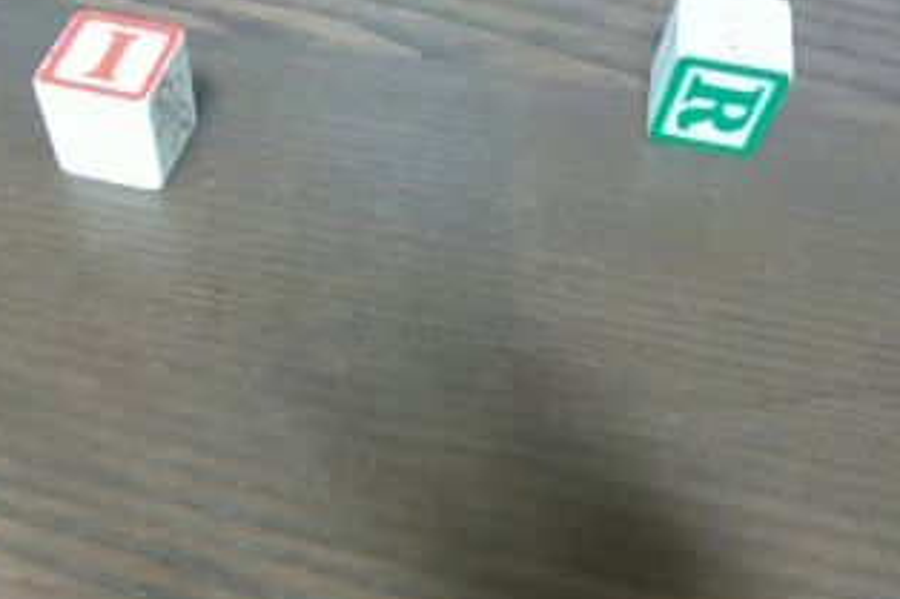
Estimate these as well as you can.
If you faced the camera, which of your ears, left or right, would be farther from the block at [116, 93]?
a. right
b. left
b
Which direction of camera yaw, left or right, would take the block at [116, 93] farther from the middle of the image?
a. right
b. left
a
